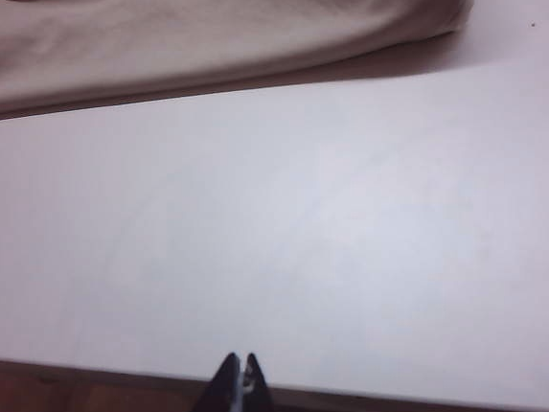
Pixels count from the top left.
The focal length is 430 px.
The spot at pixel x=127, y=372 has a depth from the camera of 17 cm.
Between the spot at pixel x=68, y=124 and the spot at pixel x=190, y=330, the nearer to the camera turns out to be the spot at pixel x=190, y=330.
The Euclidean distance from the spot at pixel x=436, y=166 to the spot at pixel x=56, y=357 measures 18 cm.
The spot at pixel x=436, y=109 has a depth from the camera of 21 cm.
The spot at pixel x=436, y=109 lies at a distance from the spot at pixel x=127, y=372 of about 18 cm.
The real-world distance between the spot at pixel x=217, y=237 and the spot at pixel x=190, y=330 is approximately 4 cm.
The z-distance from the camera to the spot at pixel x=436, y=166 is 19 cm.
